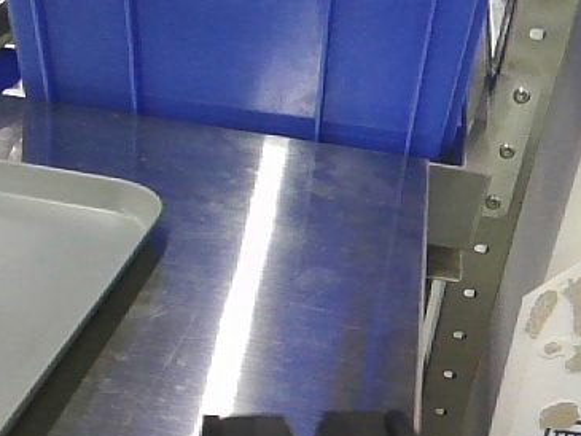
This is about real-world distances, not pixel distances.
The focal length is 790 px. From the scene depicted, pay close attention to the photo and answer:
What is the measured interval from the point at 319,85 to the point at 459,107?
3.77 inches

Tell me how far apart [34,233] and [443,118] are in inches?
11.05

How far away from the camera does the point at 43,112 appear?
0.55m

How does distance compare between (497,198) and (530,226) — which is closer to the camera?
(497,198)

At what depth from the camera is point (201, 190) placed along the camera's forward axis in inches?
18.57

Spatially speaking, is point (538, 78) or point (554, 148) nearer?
point (538, 78)

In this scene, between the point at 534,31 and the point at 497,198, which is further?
the point at 497,198

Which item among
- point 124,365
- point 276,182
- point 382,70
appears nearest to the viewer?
point 124,365

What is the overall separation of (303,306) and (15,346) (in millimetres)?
129

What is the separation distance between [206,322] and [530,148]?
1.353 ft

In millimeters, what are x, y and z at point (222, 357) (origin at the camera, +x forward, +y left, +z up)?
(334, 29, -60)

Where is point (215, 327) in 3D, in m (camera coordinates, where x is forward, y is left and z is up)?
(0.353, 0.034, -0.049)

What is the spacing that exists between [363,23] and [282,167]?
0.10 m

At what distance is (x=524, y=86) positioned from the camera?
64.7 centimetres

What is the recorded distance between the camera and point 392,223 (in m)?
0.45

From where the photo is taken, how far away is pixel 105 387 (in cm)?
31.1

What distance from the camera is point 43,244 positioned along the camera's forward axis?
0.40 metres

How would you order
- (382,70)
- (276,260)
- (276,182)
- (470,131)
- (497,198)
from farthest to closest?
(497,198) → (470,131) → (382,70) → (276,182) → (276,260)

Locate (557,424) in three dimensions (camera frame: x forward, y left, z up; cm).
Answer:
(84.3, -29.1, -22.5)

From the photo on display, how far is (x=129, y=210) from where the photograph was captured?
42.6 centimetres

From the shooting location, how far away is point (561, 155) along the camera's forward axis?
0.78 metres

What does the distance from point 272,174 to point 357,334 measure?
6.72 inches

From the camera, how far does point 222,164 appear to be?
1.658ft
